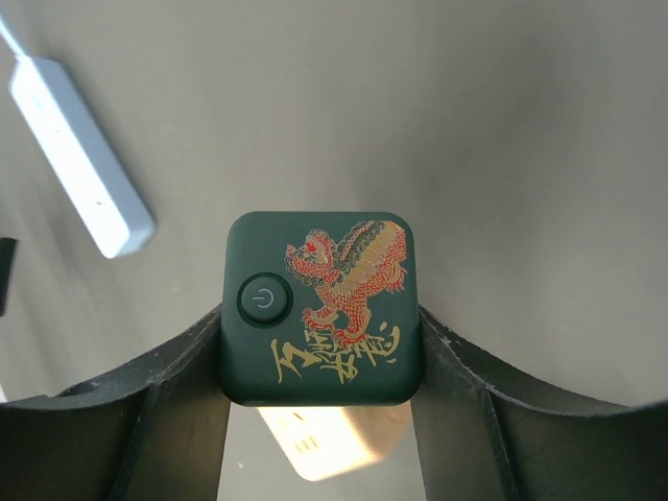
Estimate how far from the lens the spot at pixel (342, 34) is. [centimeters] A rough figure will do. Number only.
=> 20
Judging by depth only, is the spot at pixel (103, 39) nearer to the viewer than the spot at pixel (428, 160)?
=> No
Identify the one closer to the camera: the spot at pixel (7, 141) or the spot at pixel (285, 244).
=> spot at pixel (285, 244)
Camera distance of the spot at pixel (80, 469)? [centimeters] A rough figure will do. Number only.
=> 5
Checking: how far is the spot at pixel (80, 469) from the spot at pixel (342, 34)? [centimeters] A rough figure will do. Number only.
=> 20
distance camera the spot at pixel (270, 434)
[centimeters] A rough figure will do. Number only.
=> 31
